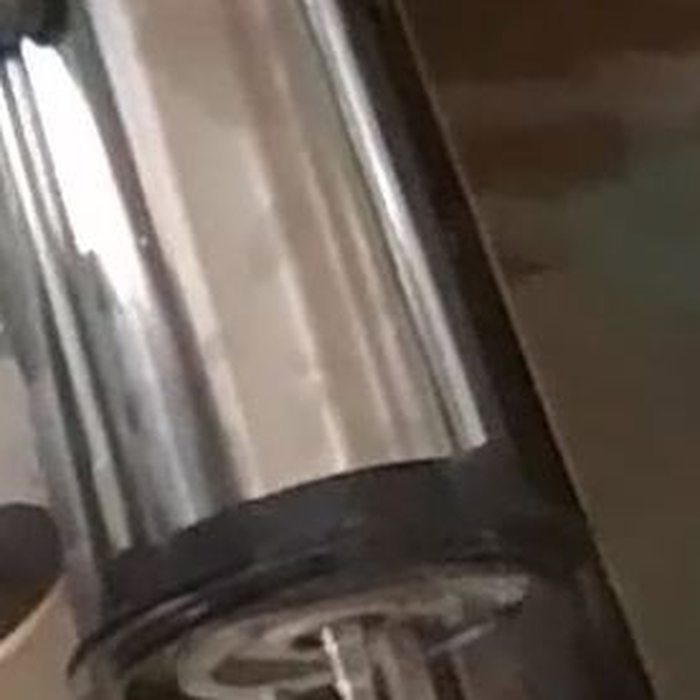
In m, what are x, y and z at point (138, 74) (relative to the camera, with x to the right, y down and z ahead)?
(-0.060, -0.078, 0.504)

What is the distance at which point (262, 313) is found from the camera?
0.476 metres

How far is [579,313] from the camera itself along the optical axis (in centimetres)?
85.5

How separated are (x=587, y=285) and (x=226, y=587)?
449mm

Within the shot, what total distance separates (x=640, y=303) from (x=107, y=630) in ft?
1.474

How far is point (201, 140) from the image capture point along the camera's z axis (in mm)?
496

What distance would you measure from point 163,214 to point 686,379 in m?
0.414

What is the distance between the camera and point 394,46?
564 mm

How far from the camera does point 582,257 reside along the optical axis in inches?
33.55

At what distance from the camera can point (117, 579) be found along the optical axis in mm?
446

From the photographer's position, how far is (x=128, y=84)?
503 millimetres

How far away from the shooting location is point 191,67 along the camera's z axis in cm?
50.1

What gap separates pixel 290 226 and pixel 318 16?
7.3cm

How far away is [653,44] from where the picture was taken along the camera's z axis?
84.1cm

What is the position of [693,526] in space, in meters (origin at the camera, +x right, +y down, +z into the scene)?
(0.165, 0.084, 0.853)

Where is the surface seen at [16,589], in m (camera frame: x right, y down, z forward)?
(-0.244, 0.175, 1.334)

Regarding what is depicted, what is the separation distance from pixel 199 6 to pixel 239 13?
12 millimetres
